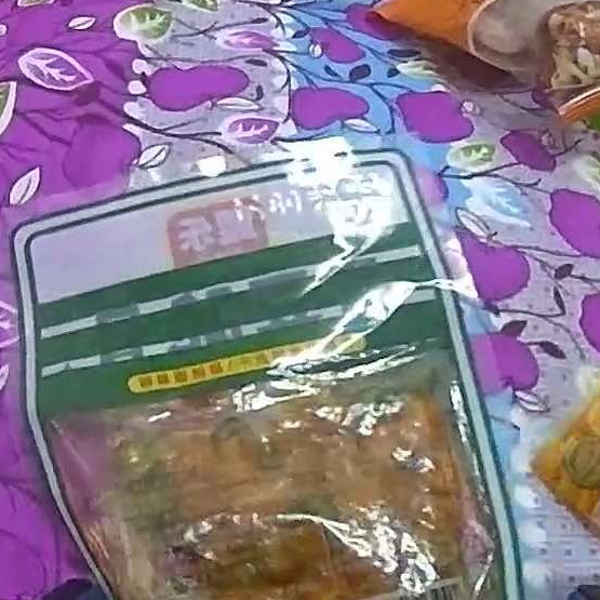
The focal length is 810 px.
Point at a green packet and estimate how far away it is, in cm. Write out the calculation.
Location: (257, 414)
Endpoints: (74, 534), (487, 436)
Apparent span = sqrt((487 - 74)**2 + (534 - 436)**2) = 424 px
Actual span ~ 9.0 cm
Distance = focal length * actual span / apparent span = 810 * 9.0 / 424 = 17.2 cm
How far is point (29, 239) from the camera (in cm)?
18.1
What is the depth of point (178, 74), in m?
0.217
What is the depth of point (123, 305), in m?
0.177
